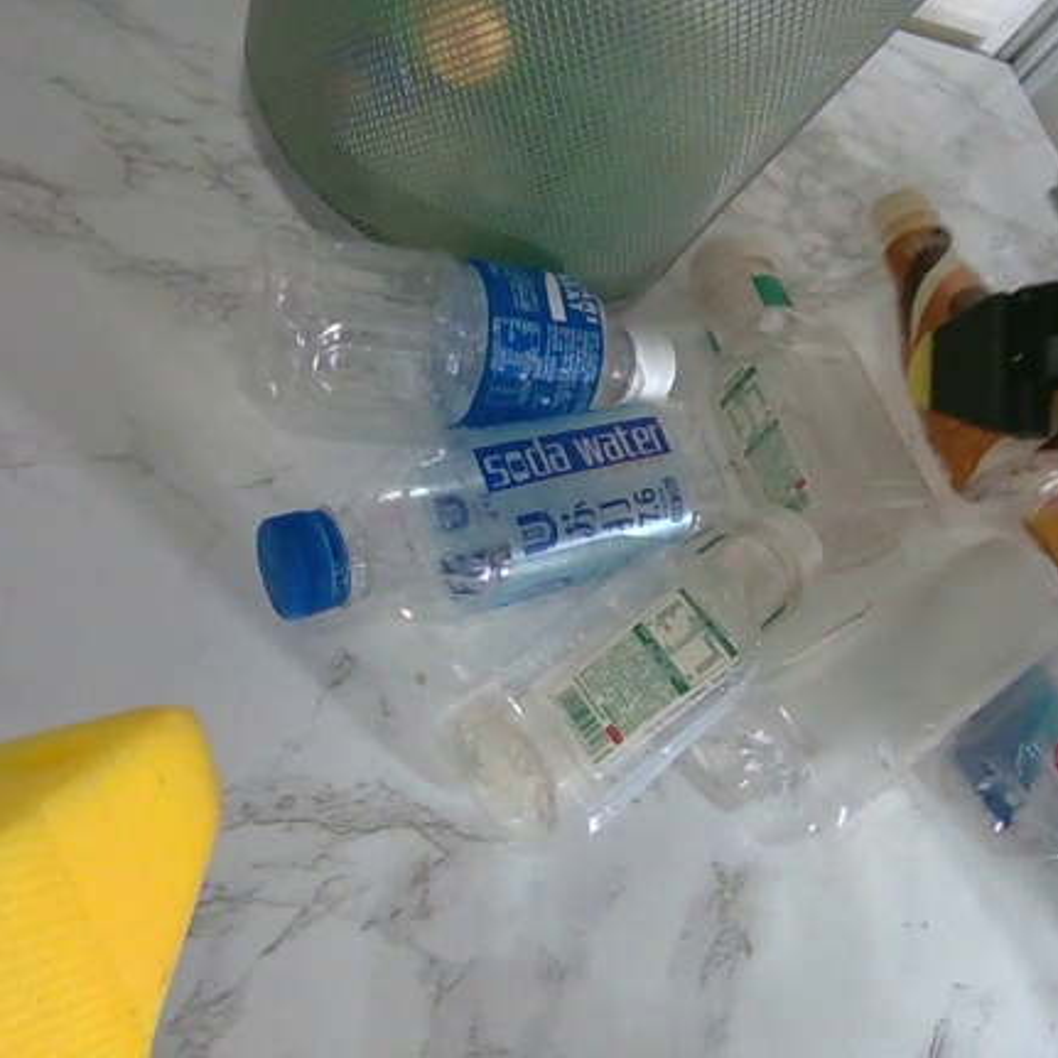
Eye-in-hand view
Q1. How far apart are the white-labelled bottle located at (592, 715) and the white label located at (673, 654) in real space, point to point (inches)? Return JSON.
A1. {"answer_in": 1.5}

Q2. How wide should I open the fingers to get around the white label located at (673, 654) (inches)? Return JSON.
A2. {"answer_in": 1.1}

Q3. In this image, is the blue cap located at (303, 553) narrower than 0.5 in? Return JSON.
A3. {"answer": false}

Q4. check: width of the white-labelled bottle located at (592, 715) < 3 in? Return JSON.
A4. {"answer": true}

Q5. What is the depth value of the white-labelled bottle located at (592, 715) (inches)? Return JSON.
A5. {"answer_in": 11.3}

